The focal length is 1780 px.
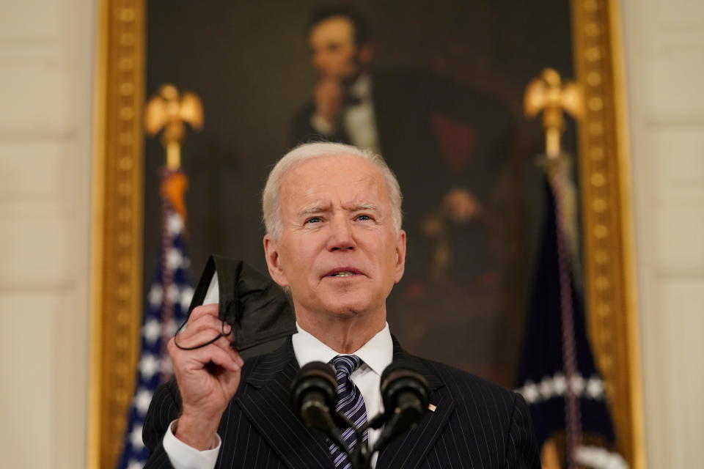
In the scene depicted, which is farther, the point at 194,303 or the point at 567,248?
the point at 567,248

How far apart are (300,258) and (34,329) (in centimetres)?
580

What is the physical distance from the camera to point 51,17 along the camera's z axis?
36.2ft

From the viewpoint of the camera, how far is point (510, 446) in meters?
4.68

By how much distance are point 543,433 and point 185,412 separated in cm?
604

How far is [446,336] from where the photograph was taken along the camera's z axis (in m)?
10.3

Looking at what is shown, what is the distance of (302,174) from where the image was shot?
4.99 m

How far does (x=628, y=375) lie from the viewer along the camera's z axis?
33.1 feet

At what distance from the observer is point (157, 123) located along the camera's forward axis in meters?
10.6

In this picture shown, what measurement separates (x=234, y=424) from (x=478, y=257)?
600 centimetres

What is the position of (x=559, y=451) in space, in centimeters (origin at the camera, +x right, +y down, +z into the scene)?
(115, 121, 991)

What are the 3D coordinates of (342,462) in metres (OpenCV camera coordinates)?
(-0.02, 0.56, 4.34)

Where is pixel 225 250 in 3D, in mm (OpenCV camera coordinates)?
(-743, 93, 10469)

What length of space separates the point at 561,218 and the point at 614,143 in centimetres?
76

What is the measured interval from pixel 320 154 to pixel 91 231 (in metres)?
5.58

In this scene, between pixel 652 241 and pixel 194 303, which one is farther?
pixel 652 241

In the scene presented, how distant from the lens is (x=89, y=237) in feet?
34.6

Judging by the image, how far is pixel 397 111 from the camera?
10.7 meters

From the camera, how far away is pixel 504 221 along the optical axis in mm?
10477

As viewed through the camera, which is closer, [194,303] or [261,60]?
[194,303]

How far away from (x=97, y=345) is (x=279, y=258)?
527 cm
